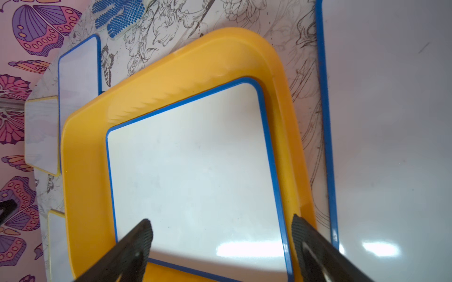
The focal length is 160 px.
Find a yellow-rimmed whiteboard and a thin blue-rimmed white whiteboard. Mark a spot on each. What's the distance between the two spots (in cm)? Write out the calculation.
Yellow-rimmed whiteboard: at (41, 109), depth ≈ 50.2 cm
Thin blue-rimmed white whiteboard: at (193, 177), depth ≈ 21.6 cm
Offset across the image ≈ 55.2 cm
Depth offset = 50.2 - 21.6 = 28.6 cm
Total distance = sqrt(offset across the image^2 + depth offset^2) = sqrt(55.2^2 + 28.6^2) = 62.2 cm
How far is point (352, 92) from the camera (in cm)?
13.8
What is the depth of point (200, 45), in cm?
14.5
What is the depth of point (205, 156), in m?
0.207
